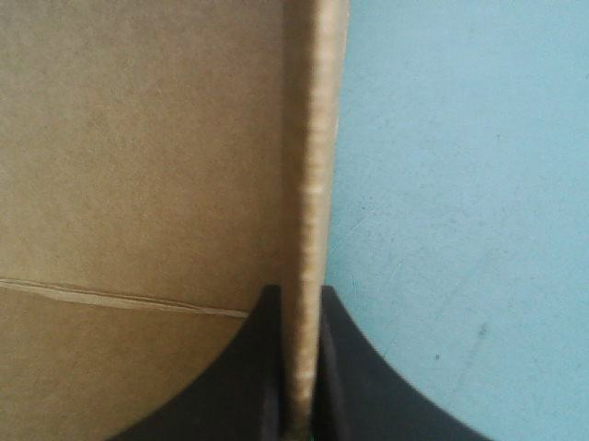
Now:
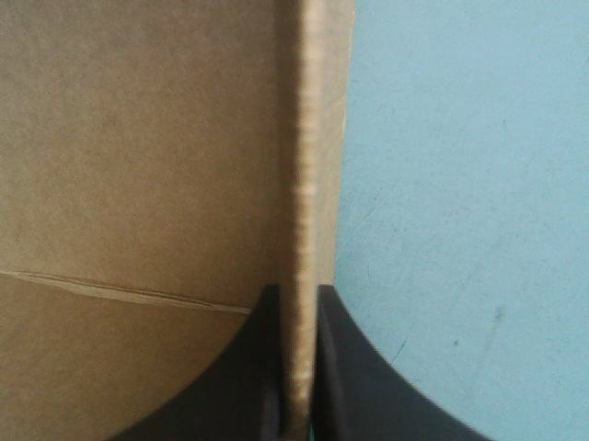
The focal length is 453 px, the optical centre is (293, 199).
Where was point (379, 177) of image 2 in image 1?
[369, 187]
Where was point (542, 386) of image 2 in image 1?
[523, 405]
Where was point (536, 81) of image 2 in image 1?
[532, 97]
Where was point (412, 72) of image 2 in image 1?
[408, 83]
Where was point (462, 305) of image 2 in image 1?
[446, 319]
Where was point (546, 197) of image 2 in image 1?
[537, 215]
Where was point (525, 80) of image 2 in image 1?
[522, 95]
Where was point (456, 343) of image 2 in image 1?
[437, 357]
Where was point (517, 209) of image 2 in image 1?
[507, 225]
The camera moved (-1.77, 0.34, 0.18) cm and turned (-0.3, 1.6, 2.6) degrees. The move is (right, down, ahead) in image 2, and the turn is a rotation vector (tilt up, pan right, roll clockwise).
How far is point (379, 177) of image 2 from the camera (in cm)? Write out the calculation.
Match in image 1: (369, 187)
Lens distortion: small
Corrected for the turn = (369, 187) rotated by (0.3, -1.6, -2.6) degrees = (355, 182)
Parallax in x = 355 − 379 = -24 px
Pixels from centre = 355 − 293 = 62 px
Depth = (focal length × move right − pixels from centre × move ahead) ÷ parallax = (453 × (-1.77) − 62 × 0.18) ÷ (-24) = (-801.81 − 11.16) ÷ (-24) = -812.97 ÷ (-24) = 33.9 cm
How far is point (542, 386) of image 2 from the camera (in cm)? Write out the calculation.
Match in image 1: (523, 405)
Lens distortion: small
Corrected for the turn = (523, 405) rotated by (0.3, -1.6, -2.6) degrees = (516, 389)
Parallax in x = 516 − 542 = -26 px
Pixels from centre = 516 − 293 = 223 px
Depth = (focal length × move right − pixels from centre × move ahead) ÷ parallax = (453 × (-1.77) − 223 × 0.18) ÷ (-26) = (-801.81 − 40.14) ÷ (-26) = -841.95 ÷ (-26) = 32.4 cm
